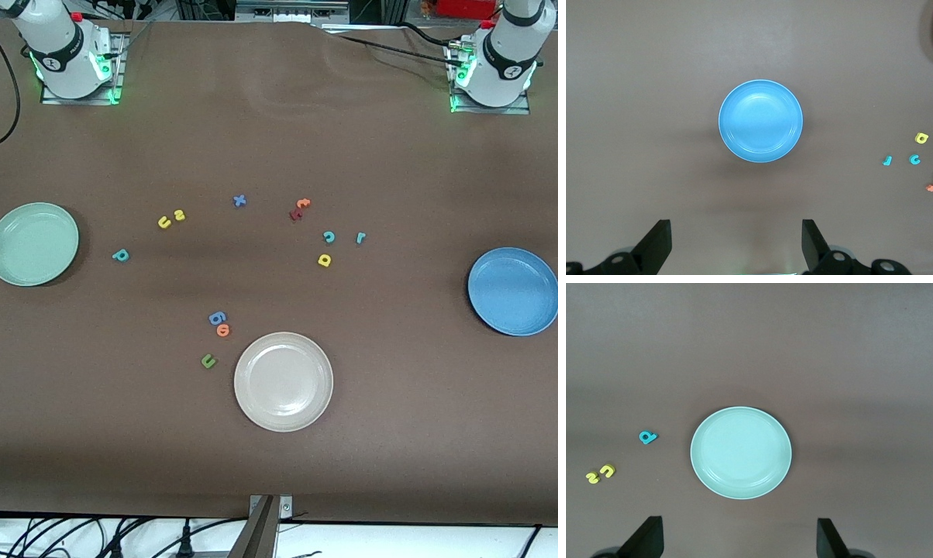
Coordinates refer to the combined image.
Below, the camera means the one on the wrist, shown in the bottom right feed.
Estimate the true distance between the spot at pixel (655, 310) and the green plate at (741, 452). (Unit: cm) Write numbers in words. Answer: Thirty-one centimetres.
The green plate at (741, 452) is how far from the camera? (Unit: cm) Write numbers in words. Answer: Fifty-three centimetres.
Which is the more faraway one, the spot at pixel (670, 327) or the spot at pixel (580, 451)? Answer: The spot at pixel (580, 451).
